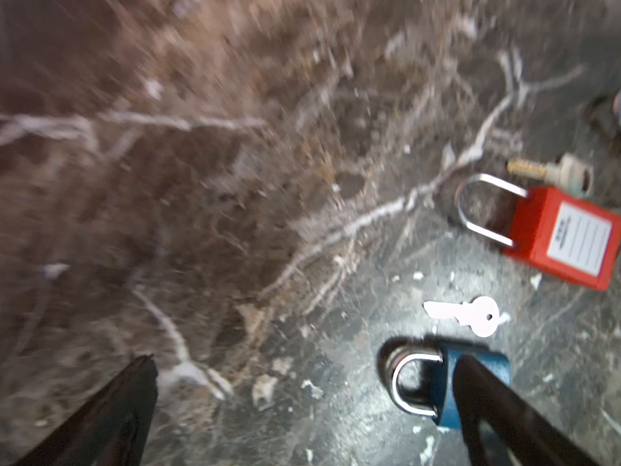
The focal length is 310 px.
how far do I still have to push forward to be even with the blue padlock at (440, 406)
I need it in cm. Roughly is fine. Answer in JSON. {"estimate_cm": 3}
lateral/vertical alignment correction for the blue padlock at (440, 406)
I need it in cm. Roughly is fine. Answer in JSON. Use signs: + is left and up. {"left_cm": -7, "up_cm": -7}
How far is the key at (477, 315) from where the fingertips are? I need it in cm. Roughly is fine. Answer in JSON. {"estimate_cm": 13}
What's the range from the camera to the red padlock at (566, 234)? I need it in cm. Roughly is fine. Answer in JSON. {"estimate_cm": 16}
